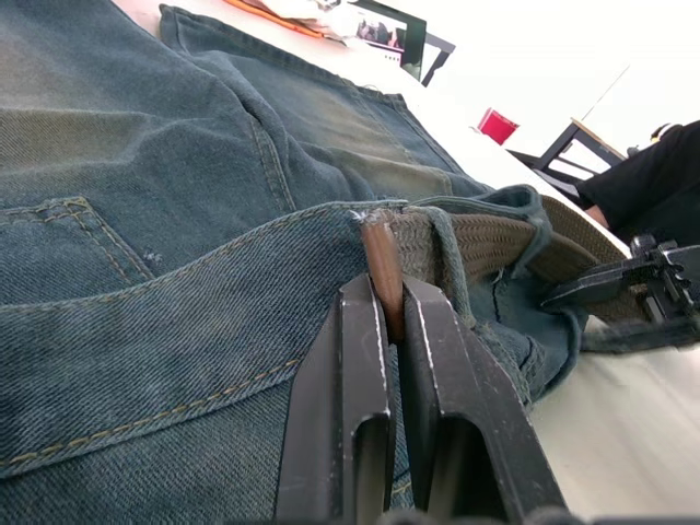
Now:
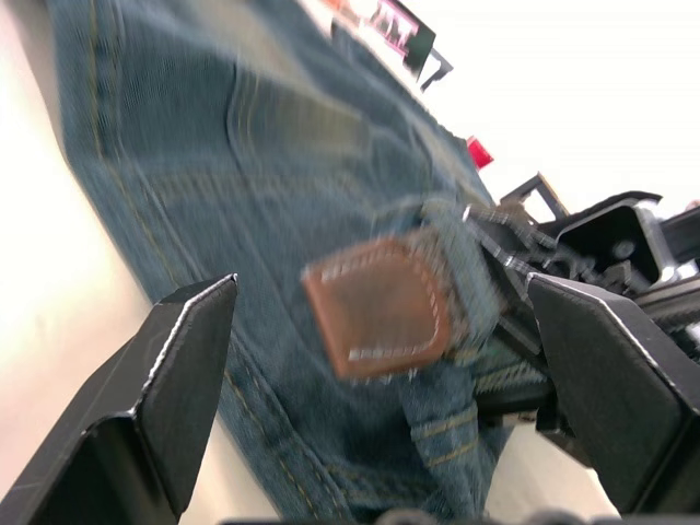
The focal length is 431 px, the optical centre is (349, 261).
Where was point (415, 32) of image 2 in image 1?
[405, 27]
